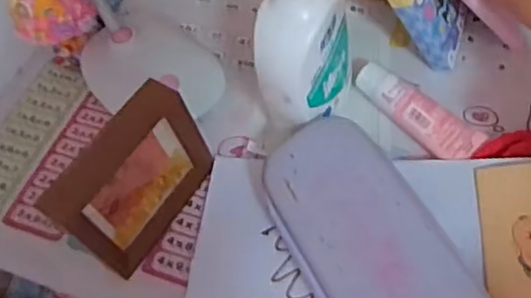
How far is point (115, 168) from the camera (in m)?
0.45
